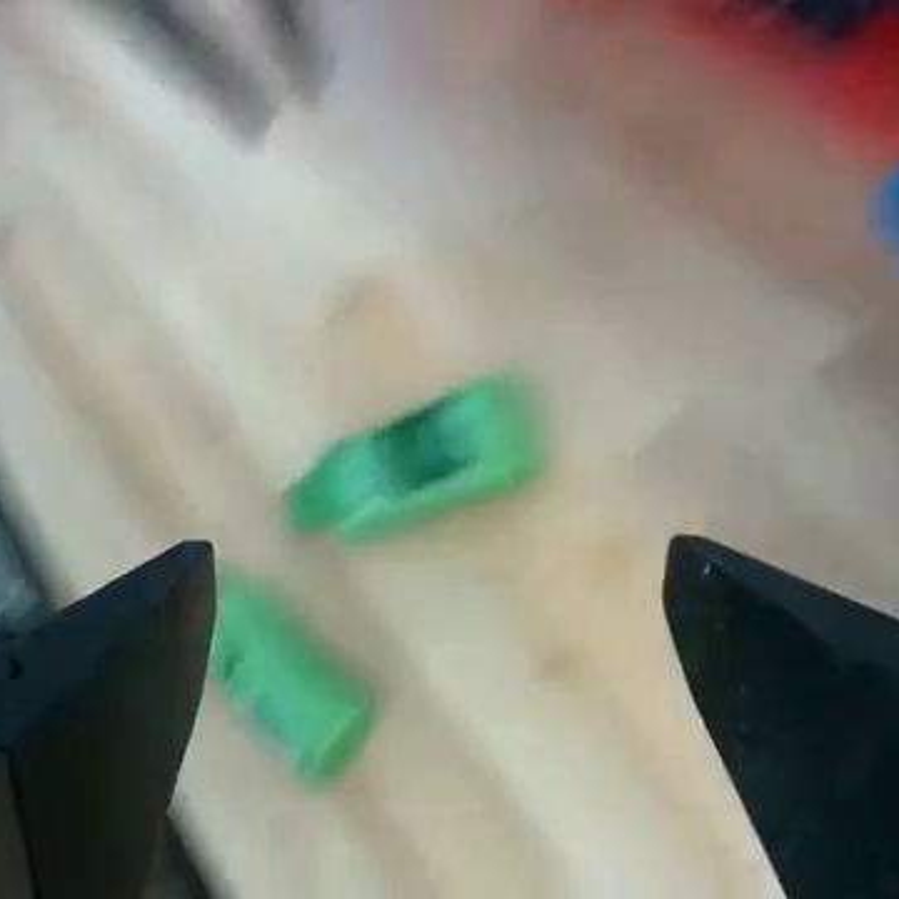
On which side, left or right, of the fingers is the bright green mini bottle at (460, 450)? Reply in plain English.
The bright green mini bottle at (460, 450) is positioned to the gripper's right.
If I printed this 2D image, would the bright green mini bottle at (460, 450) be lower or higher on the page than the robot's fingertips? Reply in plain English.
In the 2D image, the bright green mini bottle at (460, 450) appears higher than the robot's fingertips.
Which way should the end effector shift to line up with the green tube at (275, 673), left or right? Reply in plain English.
For alignment with the green tube at (275, 673), the direction of travel is left.
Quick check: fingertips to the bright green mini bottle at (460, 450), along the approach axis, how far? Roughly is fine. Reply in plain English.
Looking down the gripper's axis, the fingertips are behind the bright green mini bottle at (460, 450) by 15 cm.
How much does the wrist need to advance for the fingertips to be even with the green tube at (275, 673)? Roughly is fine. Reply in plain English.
Depth-wise, along the approach, the green tube at (275, 673) lies in front of the fingers by 16 cm.
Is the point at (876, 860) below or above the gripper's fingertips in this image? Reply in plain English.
The point at (876, 860) appears below the gripper's fingertips in the image.
